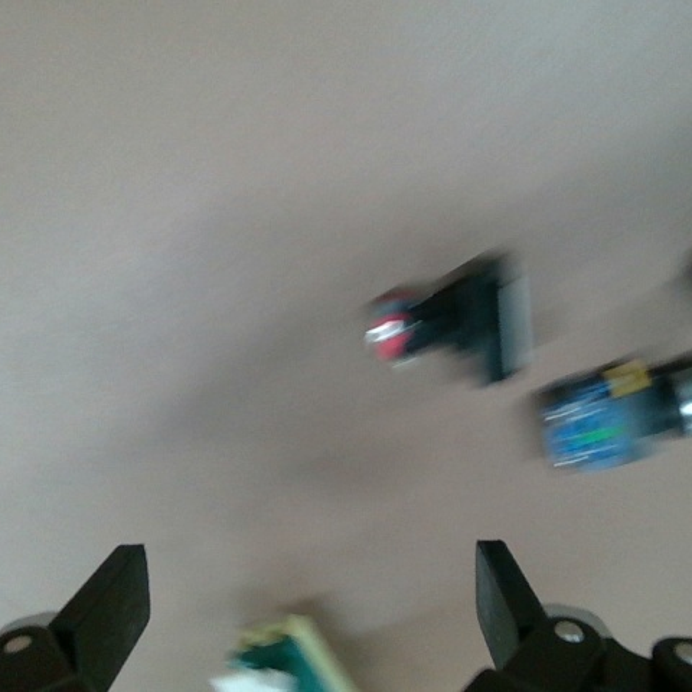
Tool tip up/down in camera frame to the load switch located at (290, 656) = Down
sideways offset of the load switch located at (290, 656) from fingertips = Left: 2 centimeters
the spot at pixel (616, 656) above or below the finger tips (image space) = Below
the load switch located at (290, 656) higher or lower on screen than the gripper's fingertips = Lower
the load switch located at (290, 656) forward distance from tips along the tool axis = 14 centimeters
